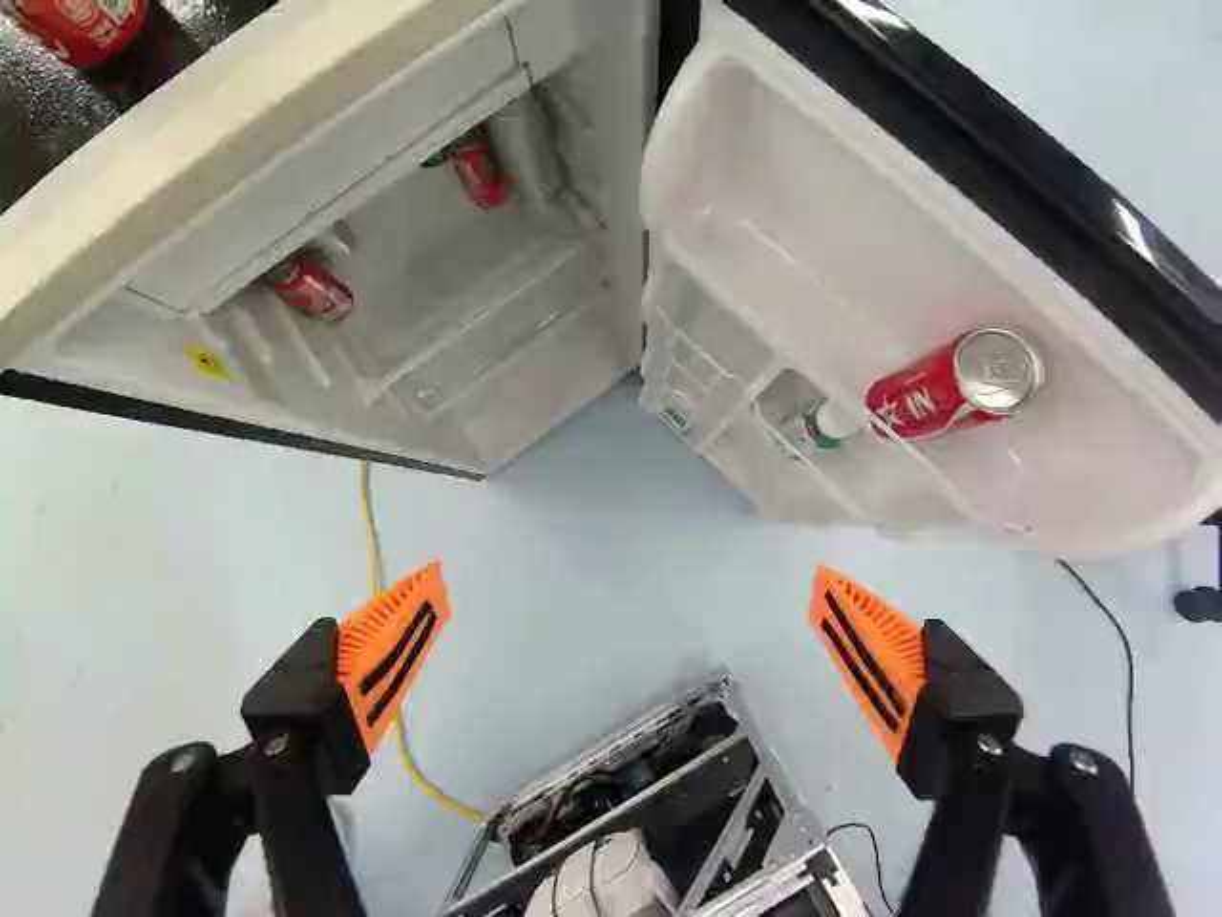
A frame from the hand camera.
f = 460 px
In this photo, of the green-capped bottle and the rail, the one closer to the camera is the rail.
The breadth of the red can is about 5.0 cm.
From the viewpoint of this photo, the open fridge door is 28.4 cm away.
